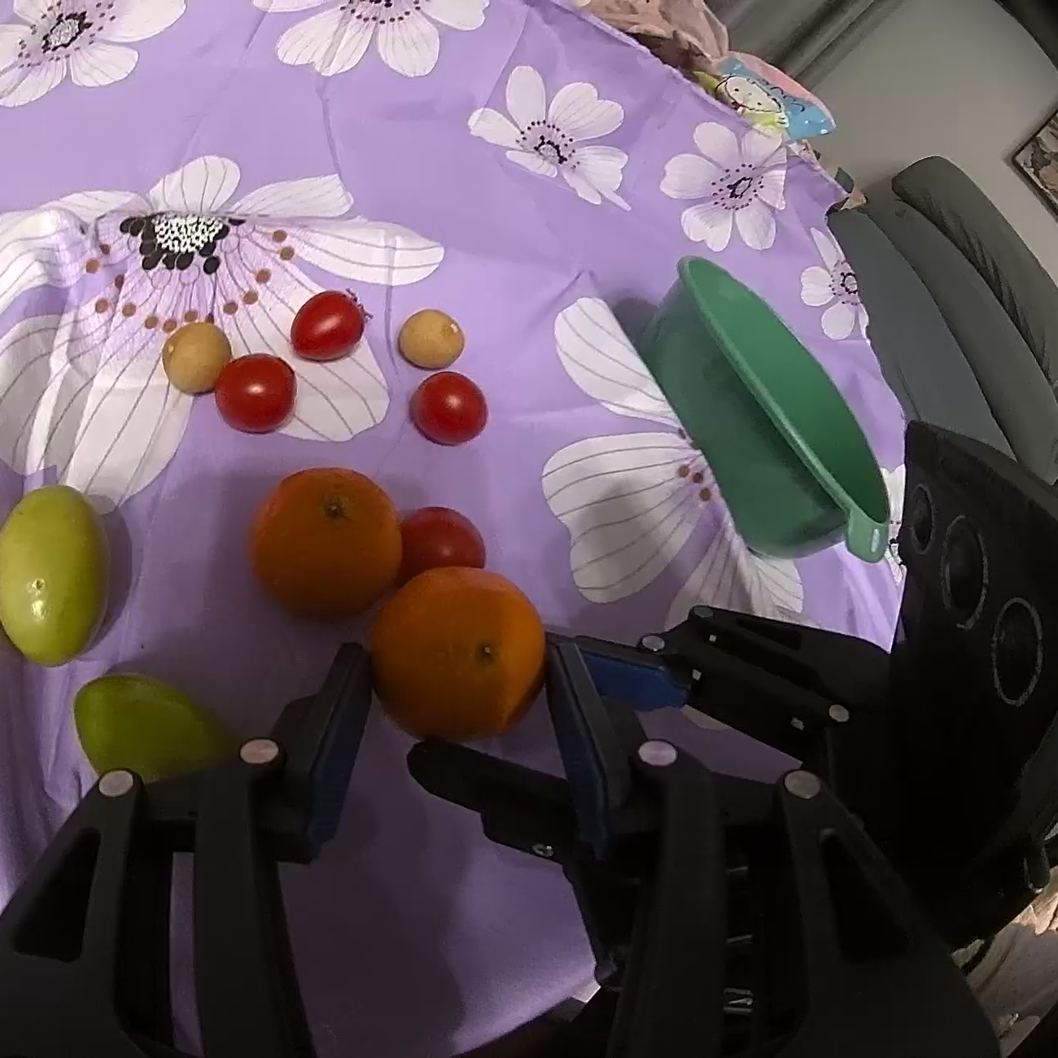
1. In a horizontally mirrored copy of this shot, the orange at (456,640) sits on which side of the green fruit at (50,553), left or right?
left
2. Were the photo reflected across its horizontal midline, where would the green fruit at (50,553) end up, left or right?
left
3. Does the red tomato at (448,409) fail to be nearer the lens than the green fruit at (50,553)?
yes
4. If the red tomato at (448,409) is ranked as more distant from the camera than the orange at (456,640), is that ranking correct or wrong?
correct
